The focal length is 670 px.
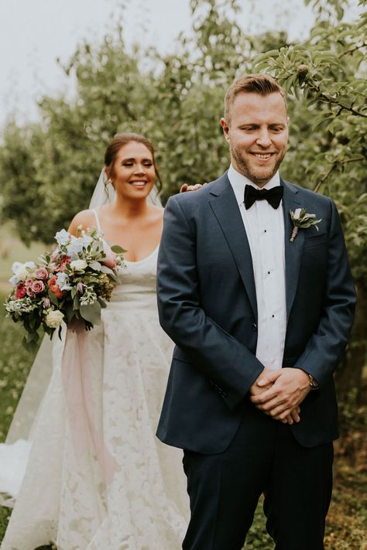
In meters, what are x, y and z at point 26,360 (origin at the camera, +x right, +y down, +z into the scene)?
(-2.37, 1.29, 10.05)

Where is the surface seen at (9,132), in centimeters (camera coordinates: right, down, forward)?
(-423, -346, 1620)

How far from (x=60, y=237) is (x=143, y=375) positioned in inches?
38.7

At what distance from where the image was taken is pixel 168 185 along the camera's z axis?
20.0ft

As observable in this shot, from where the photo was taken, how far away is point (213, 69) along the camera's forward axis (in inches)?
216

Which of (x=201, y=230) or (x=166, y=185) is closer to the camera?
(x=201, y=230)

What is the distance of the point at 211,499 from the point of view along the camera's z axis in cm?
248

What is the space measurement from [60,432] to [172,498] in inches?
31.1

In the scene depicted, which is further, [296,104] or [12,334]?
[12,334]

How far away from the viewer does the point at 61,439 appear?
13.4 ft

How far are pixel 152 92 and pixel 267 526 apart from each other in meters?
4.59

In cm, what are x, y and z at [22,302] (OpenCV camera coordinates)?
(-85, 15, 353)

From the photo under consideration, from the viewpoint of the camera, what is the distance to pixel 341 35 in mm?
3361

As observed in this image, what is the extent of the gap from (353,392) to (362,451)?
0.94 metres

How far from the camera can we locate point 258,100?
2.46 m

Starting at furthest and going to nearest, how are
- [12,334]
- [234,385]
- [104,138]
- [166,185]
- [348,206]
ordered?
1. [12,334]
2. [104,138]
3. [166,185]
4. [348,206]
5. [234,385]

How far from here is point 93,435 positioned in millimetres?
3943

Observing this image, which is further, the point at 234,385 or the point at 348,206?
the point at 348,206

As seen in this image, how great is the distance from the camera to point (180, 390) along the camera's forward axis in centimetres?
256

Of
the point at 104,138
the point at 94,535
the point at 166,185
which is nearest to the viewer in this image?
the point at 94,535

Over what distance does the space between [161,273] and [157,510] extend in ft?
6.19

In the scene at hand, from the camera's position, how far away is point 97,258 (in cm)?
364

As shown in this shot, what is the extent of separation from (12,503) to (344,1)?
3758 mm
